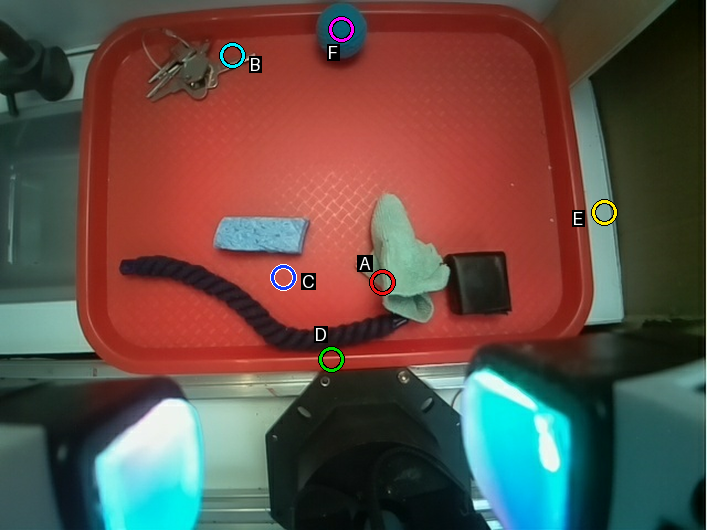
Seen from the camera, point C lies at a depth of 306 mm.
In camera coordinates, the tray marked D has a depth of 285 mm.
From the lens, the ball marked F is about 297 mm away.
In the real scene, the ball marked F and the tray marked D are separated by 273 mm, point to point.
